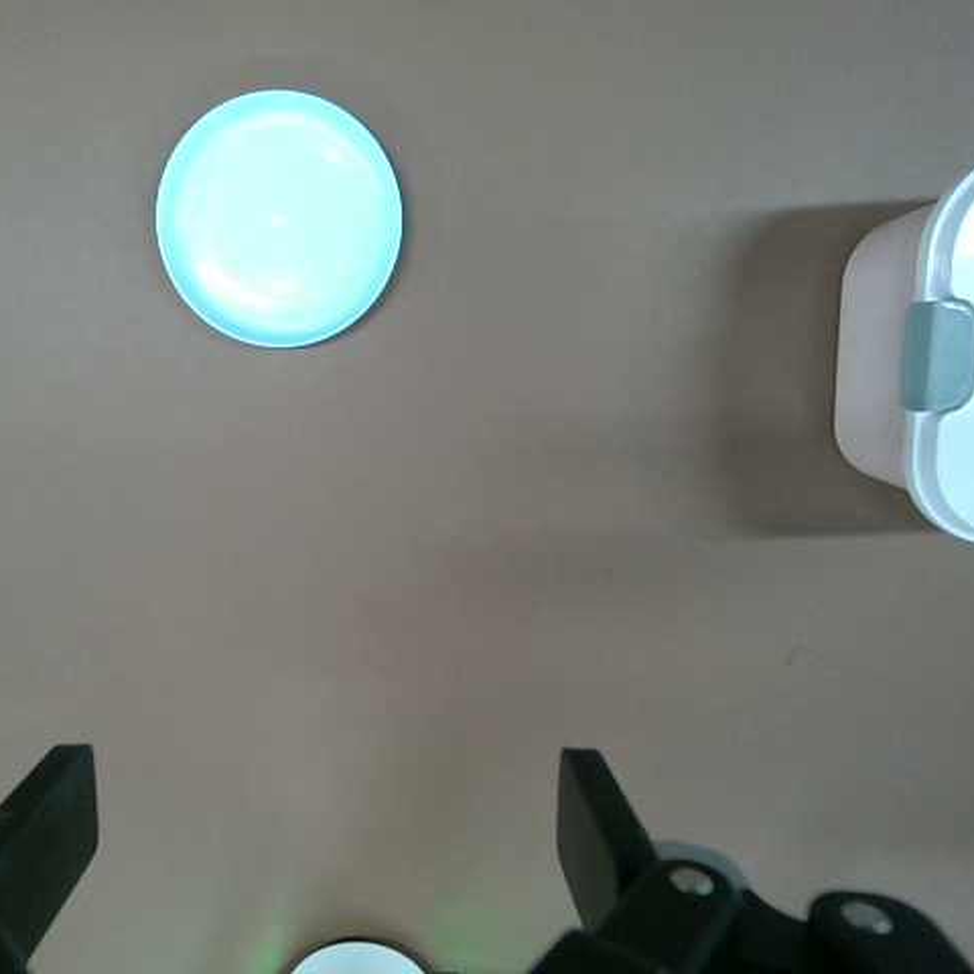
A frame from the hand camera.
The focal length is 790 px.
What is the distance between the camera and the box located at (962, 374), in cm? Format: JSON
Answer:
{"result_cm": 46.3}
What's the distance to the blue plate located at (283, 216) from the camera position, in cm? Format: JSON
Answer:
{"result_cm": 60.0}
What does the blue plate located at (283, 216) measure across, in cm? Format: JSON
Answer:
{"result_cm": 18.6}
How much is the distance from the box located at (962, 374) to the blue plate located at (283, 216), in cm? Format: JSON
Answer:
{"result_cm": 46.4}
